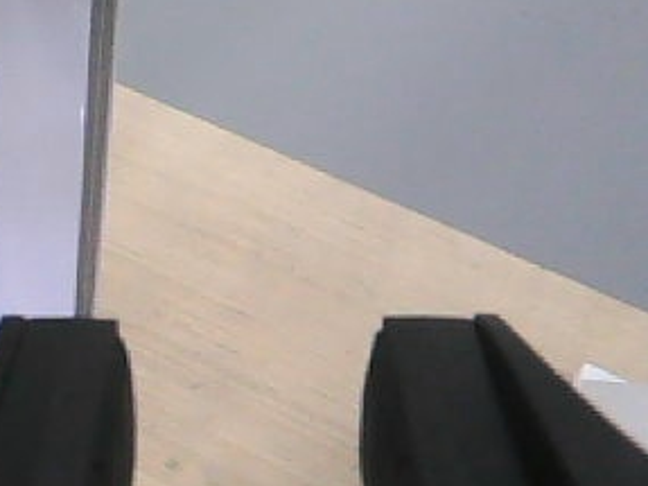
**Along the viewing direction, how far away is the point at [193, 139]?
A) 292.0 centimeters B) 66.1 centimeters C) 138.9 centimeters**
C) 138.9 centimeters

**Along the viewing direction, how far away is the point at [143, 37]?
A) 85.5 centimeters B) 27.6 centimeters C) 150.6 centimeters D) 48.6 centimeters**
C) 150.6 centimeters

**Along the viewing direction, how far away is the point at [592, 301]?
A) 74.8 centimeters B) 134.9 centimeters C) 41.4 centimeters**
B) 134.9 centimeters

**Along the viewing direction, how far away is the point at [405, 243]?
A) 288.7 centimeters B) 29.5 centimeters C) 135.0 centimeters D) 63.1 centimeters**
C) 135.0 centimeters

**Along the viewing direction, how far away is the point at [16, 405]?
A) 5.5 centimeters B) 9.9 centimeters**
B) 9.9 centimeters

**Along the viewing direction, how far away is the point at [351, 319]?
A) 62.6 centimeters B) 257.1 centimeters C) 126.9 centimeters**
C) 126.9 centimeters

